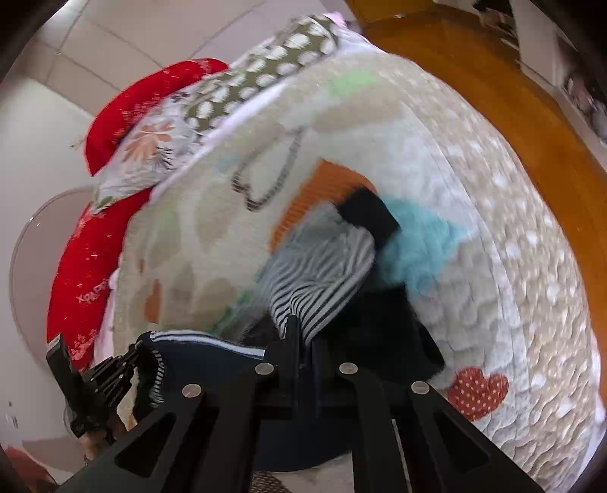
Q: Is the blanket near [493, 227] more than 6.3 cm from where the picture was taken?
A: yep
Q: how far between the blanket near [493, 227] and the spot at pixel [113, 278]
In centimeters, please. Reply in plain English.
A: The Euclidean distance from the blanket near [493, 227] to the spot at pixel [113, 278] measures 91.0 cm.
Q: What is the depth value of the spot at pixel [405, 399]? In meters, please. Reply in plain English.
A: The spot at pixel [405, 399] has a depth from the camera of 0.062 m.
